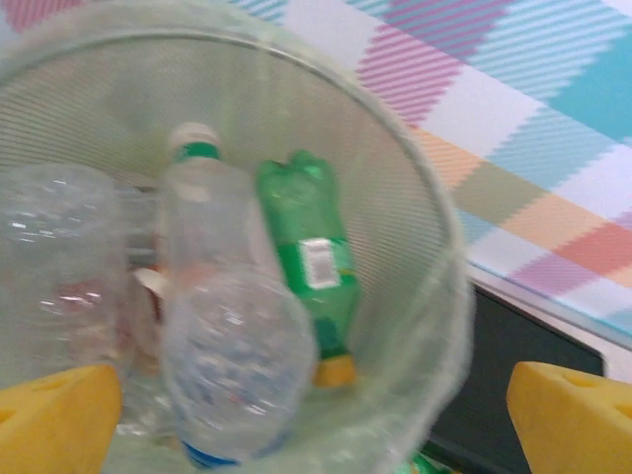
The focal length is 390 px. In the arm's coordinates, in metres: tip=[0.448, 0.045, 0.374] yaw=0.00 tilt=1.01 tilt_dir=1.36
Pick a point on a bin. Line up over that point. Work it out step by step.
Bin: at (415, 197)
Where the gripper would land: (263, 410)
Offset right in the picture ≈ 0.094 m
Offset up in the picture ≈ 0.127 m
Picture right, in the arm's axes = (cos(yaw), sin(yaw)) = (cos(0.00), sin(0.00)) = (1.000, 0.000)
Picture up, in the arm's axes = (-sin(yaw), cos(yaw)) = (0.000, 1.000)
Move = offset right * picture right + offset up * picture up = 0.094 * (1.000, 0.000) + 0.127 * (0.000, 1.000) = (0.094, 0.127) m
Target = tip + move = (0.448, 0.045) + (0.094, 0.127) = (0.542, 0.172) m
Length of the move = sqrt(0.094^2 + 0.127^2) = 0.158 m
Already lined up (within 0.02 m)? 0.158 >= 0.02, so no
